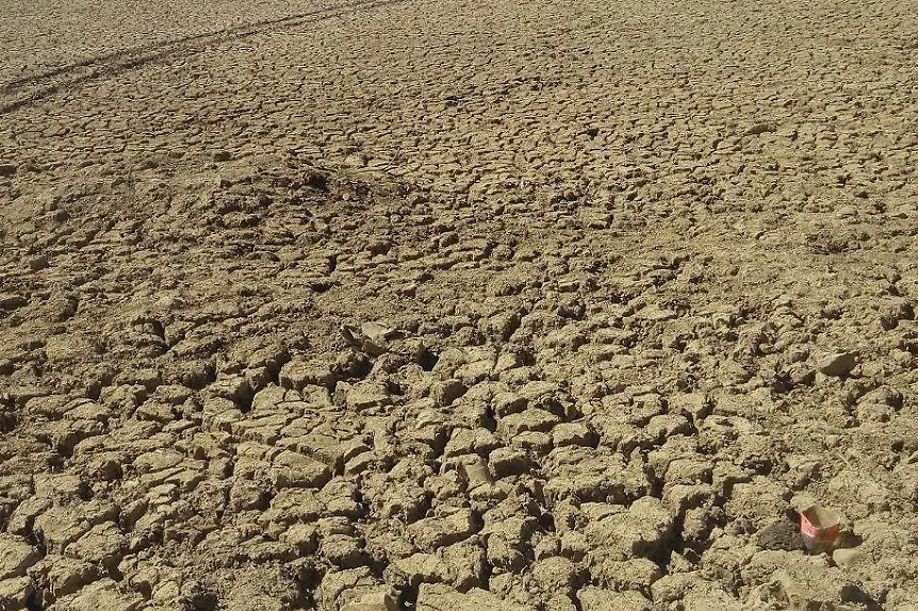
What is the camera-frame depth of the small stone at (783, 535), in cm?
236.5
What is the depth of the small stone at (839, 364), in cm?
297.9
